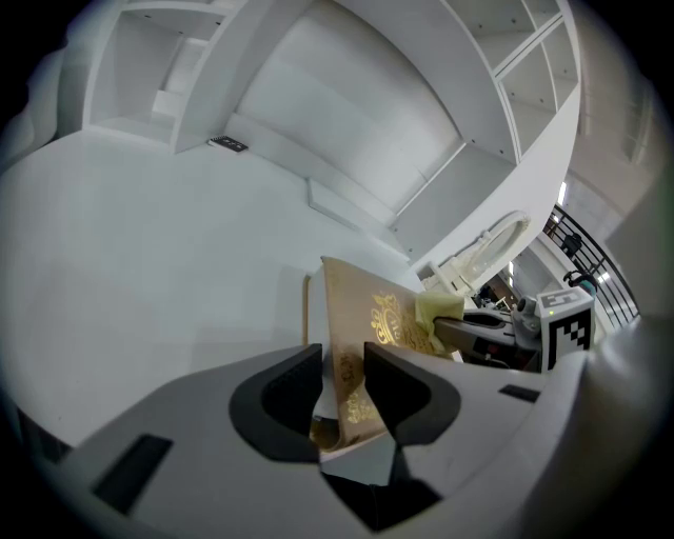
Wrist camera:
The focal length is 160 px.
> distance camera the spot at pixel [329, 318]
In m, please. Tell me briefly.
Its depth is about 0.115 m.
> Not the pixel distance, the real one: how far is the spot at pixel [329, 318] from the spot at pixel [257, 270]? In m, please. Tell me briefly.
It's about 0.097 m.
> Which is farther out, the spot at pixel [329, 183] or the spot at pixel [420, 335]? Tell me briefly.
The spot at pixel [329, 183] sits farther back.
> Distance between the spot at pixel [458, 243] and the spot at pixel [411, 310] please
In m, please. Tell me briefly.
Estimated: 1.025 m.
> Please tell me the depth of the spot at pixel [411, 310] as seen from the camera. In m, please. Tell me briefly.
About 0.203 m from the camera.
